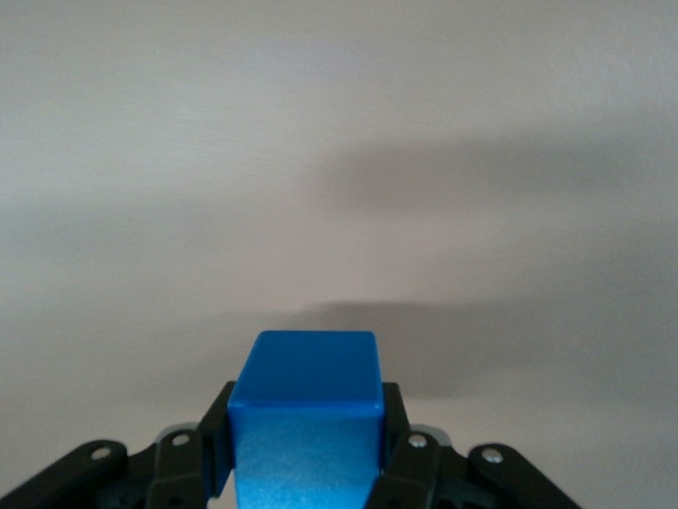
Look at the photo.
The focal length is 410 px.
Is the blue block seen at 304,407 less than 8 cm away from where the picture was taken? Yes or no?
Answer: no
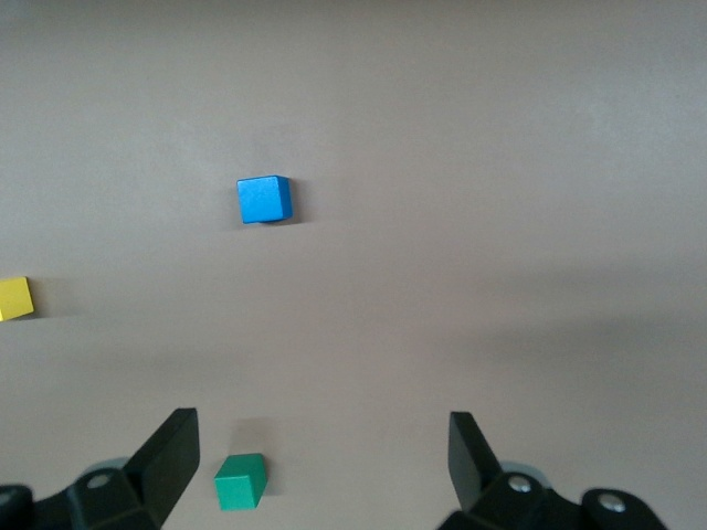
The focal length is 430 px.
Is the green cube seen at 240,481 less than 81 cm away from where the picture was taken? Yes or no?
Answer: yes
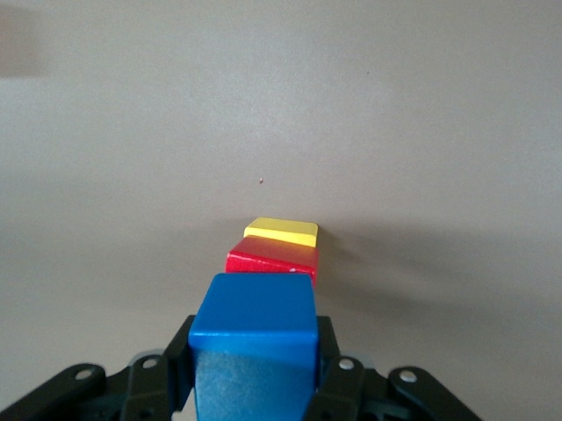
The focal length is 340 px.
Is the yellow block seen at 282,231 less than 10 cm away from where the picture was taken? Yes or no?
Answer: no
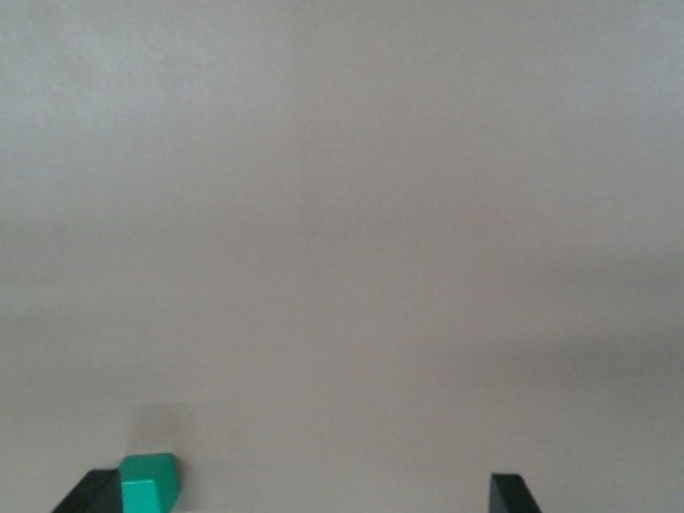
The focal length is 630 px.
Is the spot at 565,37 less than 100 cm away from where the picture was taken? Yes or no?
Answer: yes
